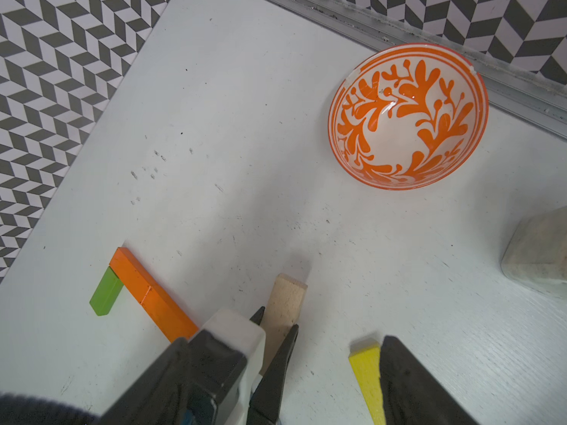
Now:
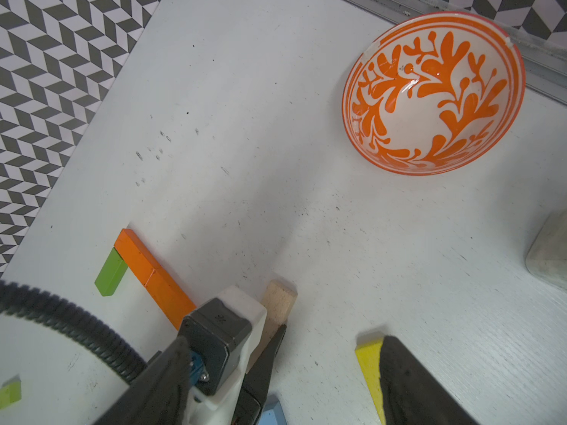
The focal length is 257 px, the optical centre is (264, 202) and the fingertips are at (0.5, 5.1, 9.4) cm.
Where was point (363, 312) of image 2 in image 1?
[355, 320]
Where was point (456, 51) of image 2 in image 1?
[428, 77]
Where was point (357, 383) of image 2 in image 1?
[352, 390]
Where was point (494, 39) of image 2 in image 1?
[460, 67]
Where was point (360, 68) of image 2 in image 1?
[343, 93]
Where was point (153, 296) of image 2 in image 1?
[149, 313]
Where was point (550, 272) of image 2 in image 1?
[521, 275]
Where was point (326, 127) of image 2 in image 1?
[314, 145]
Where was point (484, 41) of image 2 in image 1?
[452, 68]
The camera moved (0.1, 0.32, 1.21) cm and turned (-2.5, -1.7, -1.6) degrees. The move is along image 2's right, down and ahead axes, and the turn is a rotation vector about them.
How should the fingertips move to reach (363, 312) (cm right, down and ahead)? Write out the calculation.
Same point in image 1: (355, 320)
Lens distortion: small
Corrected for the turn = (355, 320) rotated by (2.5, 1.7, 1.6) degrees = (359, 310)
Shift in x = 359 − 363 = -4 px, too small to triangulate
Depth ≈ 22.5 cm
Right of the camera ≈ 8.7 cm
Down from the camera ≈ 9.0 cm
Offset = (right, down, depth) − fingertips = (8.7, 9.0, 22.5) − (0.5, 5.1, 9.4) = (8.2, 3.9, 13.1) cm
Would the fingertips close on that exact spot? no
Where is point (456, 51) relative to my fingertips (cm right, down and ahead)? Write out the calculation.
Same point in image 1: (428, 77)
Lens distortion: small, but non-square pixels can throw off triangulation
Depth ≈ 21.1 cm
Right of the camera ≈ 15.8 cm
Down from the camera ≈ -11.6 cm
Offset = (right, down, depth) − fingertips = (15.8, -11.6, 21.1) − (0.5, 5.1, 9.4) = (15.3, -16.7, 11.7) cm
Would the fingertips close on that exact spot? no
